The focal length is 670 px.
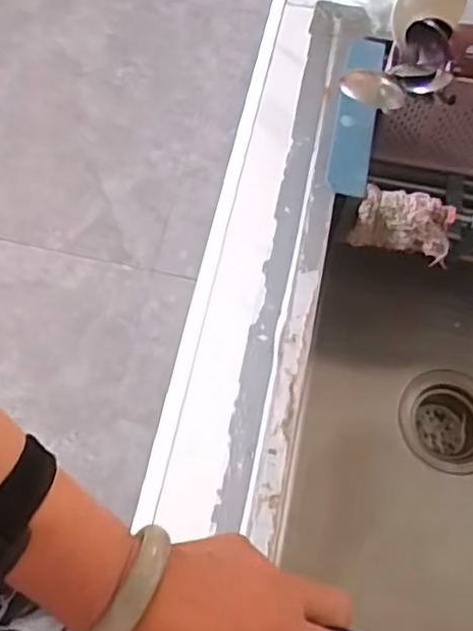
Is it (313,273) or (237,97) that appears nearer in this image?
(313,273)

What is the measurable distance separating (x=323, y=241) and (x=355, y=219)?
6.3 cm

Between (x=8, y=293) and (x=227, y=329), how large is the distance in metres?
0.990

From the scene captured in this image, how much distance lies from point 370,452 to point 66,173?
3.604 ft

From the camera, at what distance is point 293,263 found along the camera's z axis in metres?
0.584

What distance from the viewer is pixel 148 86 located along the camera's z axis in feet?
5.337

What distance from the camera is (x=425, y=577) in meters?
0.675

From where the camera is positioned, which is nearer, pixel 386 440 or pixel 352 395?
pixel 386 440

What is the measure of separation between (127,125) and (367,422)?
3.575ft

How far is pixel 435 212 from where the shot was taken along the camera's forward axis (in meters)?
0.611

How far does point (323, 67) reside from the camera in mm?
670

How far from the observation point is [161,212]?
4.886 ft

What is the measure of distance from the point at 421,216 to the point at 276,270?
144mm

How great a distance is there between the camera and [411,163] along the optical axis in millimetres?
716

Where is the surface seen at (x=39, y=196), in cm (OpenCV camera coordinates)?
(-47.0, -28.3, 155.9)

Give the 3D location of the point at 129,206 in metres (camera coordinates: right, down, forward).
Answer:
(-0.242, -0.248, 1.503)

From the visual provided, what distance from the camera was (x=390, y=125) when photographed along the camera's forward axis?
66.4cm

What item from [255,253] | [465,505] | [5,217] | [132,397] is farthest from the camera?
[5,217]

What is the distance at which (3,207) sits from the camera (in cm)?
152.9

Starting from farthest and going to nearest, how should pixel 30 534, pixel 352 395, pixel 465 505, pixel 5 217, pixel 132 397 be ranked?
pixel 5 217 > pixel 132 397 > pixel 352 395 > pixel 465 505 > pixel 30 534

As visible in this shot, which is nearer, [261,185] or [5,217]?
[261,185]

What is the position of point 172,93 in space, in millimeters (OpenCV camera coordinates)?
(-155, -544, 1590)

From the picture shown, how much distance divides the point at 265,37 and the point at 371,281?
0.433m
